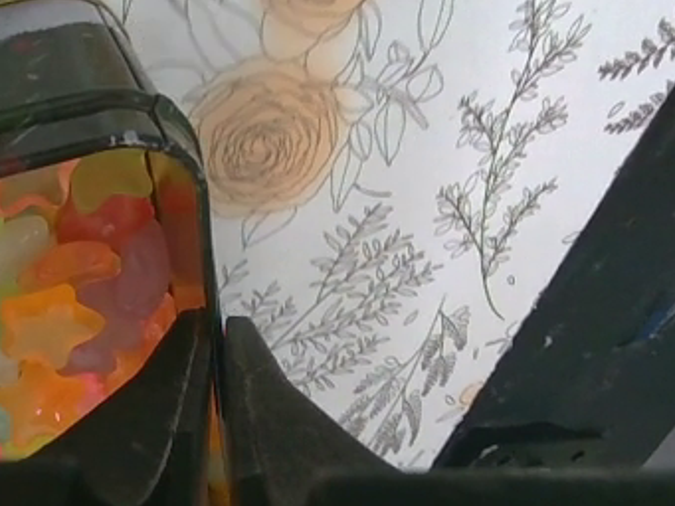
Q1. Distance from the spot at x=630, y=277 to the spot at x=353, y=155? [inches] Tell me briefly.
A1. They're about 5.0 in apart.

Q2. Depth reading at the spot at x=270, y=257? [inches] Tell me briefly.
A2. Its depth is about 7.8 in.

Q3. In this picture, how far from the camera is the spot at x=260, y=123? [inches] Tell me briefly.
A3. About 6.8 in.

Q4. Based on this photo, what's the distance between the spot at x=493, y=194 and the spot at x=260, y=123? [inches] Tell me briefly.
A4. Roughly 3.0 in.

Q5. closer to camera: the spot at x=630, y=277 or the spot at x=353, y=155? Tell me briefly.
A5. The spot at x=353, y=155 is nearer the lens.

